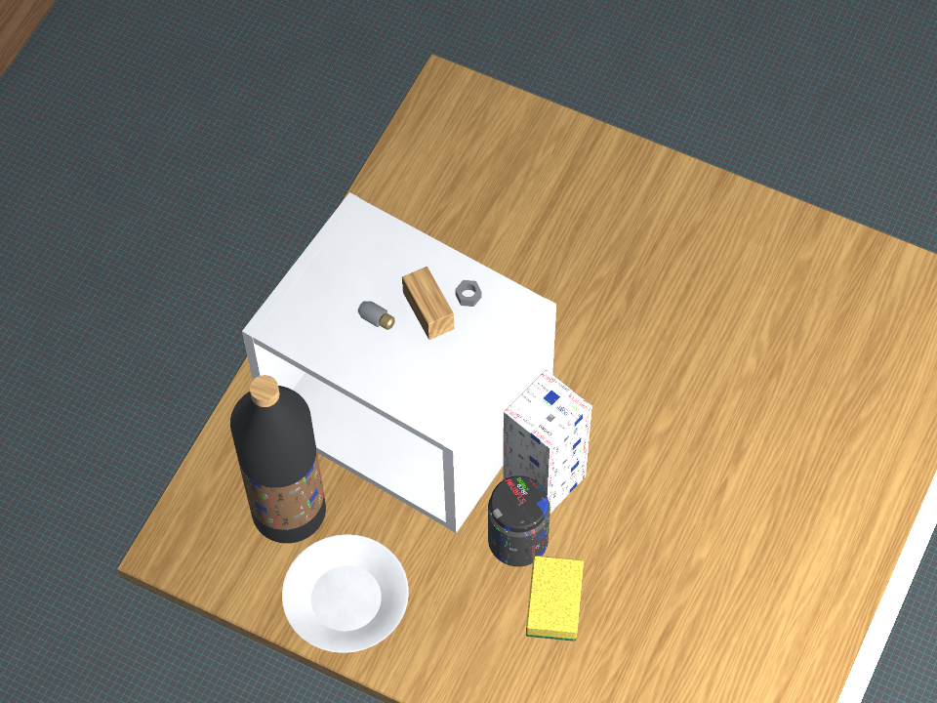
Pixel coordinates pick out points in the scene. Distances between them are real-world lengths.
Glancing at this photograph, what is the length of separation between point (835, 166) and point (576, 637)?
4.255ft

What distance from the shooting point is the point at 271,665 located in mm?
3091

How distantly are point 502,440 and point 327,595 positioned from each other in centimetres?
26.9

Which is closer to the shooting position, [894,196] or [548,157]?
[548,157]

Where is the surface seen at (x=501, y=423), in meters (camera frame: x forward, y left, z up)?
(2.456, -0.037, -0.082)

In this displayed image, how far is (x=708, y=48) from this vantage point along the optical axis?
11.805ft

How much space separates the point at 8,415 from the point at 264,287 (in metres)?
0.442

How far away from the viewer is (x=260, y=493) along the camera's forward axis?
7.896 ft

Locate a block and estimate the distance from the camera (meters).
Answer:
(427, 303), 2.373 meters

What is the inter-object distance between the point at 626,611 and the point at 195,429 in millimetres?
1011

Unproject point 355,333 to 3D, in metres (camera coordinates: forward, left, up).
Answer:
(2.398, 0.125, 0.020)

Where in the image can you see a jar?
(518, 520)

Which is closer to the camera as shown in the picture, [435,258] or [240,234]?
[435,258]

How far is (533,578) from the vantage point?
8.081 feet

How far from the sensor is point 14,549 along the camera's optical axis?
3.181 meters

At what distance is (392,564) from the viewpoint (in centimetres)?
248.7

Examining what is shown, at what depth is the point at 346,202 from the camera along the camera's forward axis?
8.133 ft

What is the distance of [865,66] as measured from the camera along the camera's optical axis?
3.577m

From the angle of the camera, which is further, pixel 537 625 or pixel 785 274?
pixel 785 274
